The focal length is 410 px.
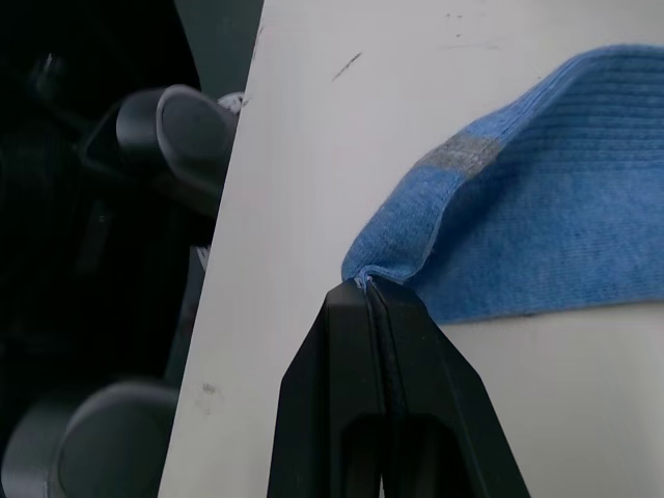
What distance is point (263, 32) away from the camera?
178mm

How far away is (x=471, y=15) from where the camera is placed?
0.158 meters

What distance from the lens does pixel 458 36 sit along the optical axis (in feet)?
0.508

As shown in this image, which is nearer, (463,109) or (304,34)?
(463,109)

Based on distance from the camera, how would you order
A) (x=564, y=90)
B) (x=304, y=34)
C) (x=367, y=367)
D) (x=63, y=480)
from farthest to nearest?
(x=63, y=480)
(x=304, y=34)
(x=564, y=90)
(x=367, y=367)

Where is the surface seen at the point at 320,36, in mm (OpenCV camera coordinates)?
(-4, -90, 170)

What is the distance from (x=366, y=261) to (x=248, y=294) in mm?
51

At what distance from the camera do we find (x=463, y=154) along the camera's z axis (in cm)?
10.0

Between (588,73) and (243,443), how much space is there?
14.0cm

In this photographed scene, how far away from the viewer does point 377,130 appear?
0.146 meters

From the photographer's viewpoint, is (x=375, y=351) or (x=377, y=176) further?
(x=377, y=176)

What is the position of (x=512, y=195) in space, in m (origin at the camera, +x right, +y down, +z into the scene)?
(0.050, -0.015, 0.111)

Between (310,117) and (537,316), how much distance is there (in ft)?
0.344

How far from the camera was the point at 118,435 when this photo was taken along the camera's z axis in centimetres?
23.7

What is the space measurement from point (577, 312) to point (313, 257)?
0.251 ft

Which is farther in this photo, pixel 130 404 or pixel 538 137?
pixel 130 404

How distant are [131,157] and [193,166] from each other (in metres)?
0.045

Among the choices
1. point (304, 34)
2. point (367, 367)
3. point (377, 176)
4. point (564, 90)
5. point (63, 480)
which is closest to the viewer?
point (367, 367)

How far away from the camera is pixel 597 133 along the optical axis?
113mm

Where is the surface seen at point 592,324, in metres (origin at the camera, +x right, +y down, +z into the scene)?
(0.069, 0.020, 0.105)

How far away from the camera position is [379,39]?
0.534 ft

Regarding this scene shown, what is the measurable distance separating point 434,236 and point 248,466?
8.2cm

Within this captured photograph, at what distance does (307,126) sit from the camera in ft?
0.506
